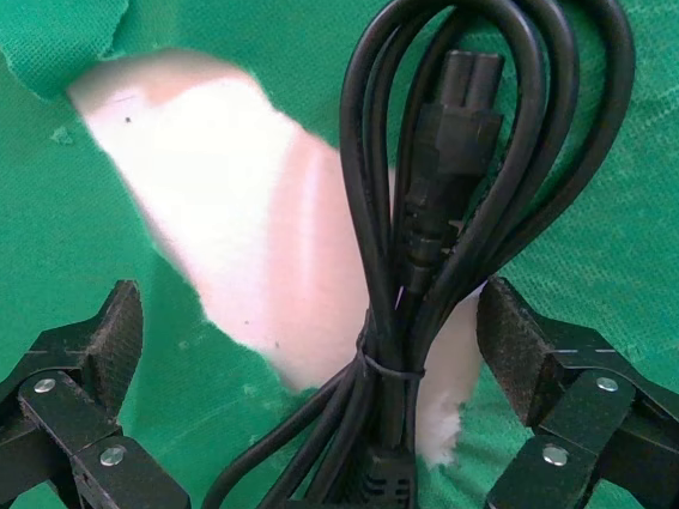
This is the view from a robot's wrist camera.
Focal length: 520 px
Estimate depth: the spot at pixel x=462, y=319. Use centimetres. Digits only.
17.6
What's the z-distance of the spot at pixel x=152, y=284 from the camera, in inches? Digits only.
7.6
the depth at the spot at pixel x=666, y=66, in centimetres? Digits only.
14.4
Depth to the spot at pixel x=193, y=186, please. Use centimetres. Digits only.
18.0
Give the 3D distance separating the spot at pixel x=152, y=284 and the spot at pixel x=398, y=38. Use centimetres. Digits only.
12.2
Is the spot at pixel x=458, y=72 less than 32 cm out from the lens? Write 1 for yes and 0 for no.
1
